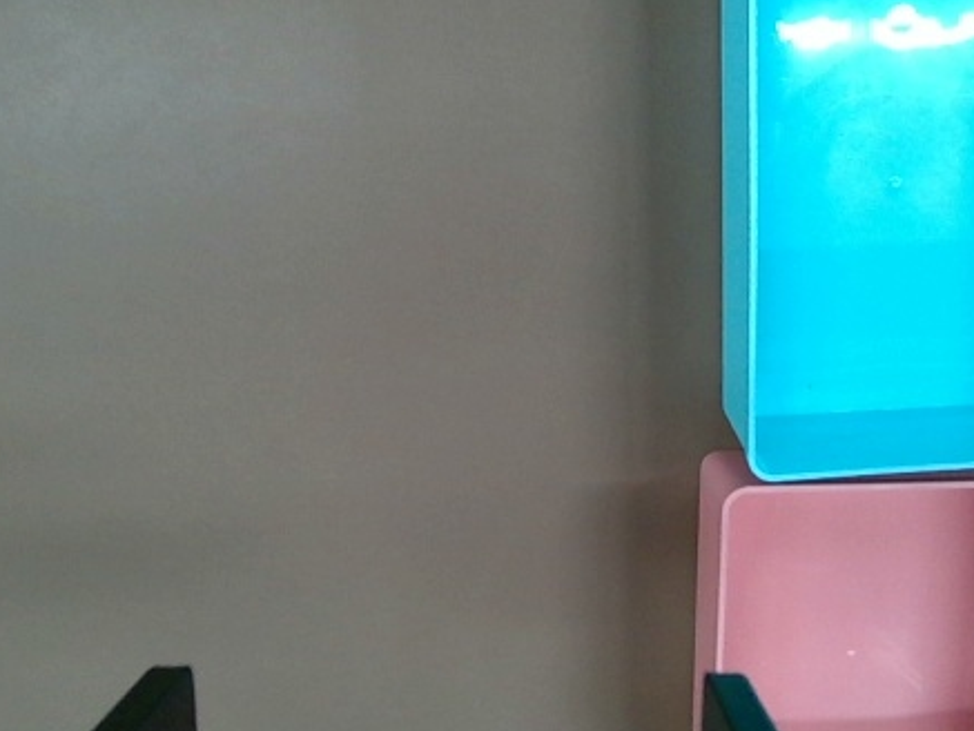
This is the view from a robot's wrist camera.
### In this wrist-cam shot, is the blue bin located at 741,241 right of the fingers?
yes

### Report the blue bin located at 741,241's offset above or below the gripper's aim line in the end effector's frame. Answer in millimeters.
Go 97 mm up.

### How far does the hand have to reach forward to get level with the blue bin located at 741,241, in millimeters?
Roughly 302 mm ahead of the tips.

